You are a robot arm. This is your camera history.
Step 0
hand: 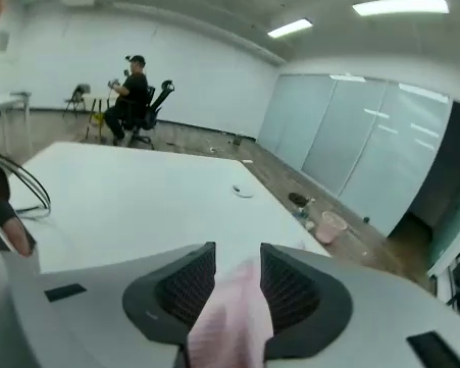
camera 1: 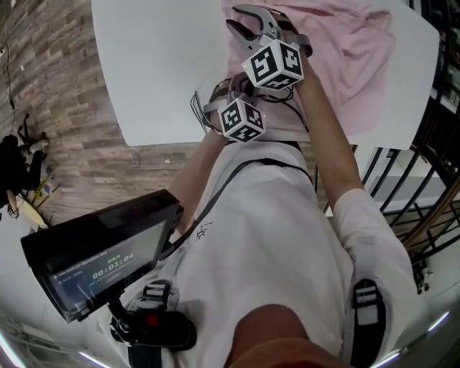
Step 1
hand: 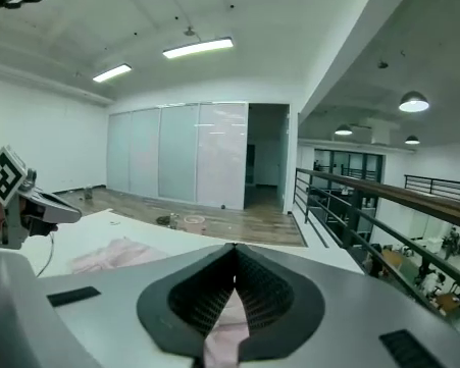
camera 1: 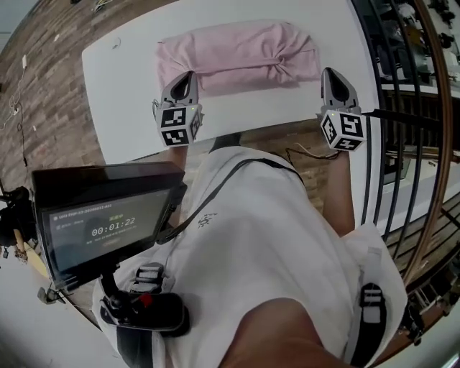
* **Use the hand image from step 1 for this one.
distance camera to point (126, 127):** 2.73 meters.
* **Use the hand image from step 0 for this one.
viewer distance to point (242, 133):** 3.61 meters.
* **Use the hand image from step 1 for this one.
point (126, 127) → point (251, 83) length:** 2.78 meters.
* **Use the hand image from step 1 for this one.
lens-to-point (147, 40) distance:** 2.28 meters.
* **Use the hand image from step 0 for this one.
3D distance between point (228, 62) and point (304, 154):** 2.92 meters.
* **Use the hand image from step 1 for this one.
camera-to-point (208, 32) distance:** 2.18 meters.
